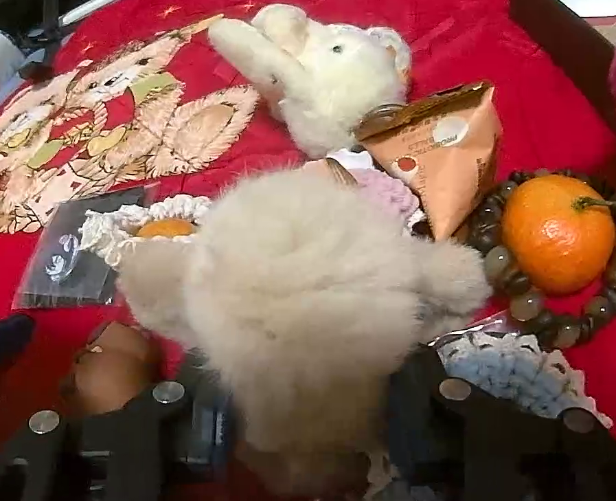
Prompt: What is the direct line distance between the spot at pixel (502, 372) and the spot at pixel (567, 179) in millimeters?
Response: 67 millimeters

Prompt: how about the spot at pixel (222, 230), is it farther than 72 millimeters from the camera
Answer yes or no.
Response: yes

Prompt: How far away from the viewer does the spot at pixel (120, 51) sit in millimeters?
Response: 390 millimeters

